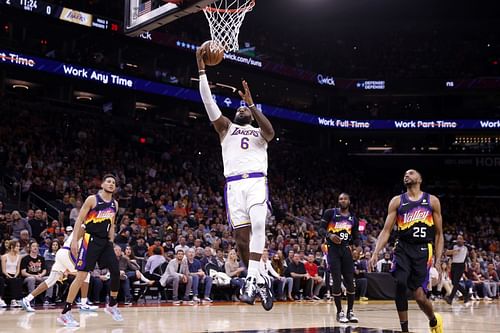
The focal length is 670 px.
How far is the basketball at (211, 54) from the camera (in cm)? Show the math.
Endpoints: (211, 40), (211, 66)
Real size ≈ 27.9 cm
Apparent size = 66 - 40 = 26 px
Depth = focal length * real size / apparent size = 670 * 27.9 / 26 = 719.0 cm
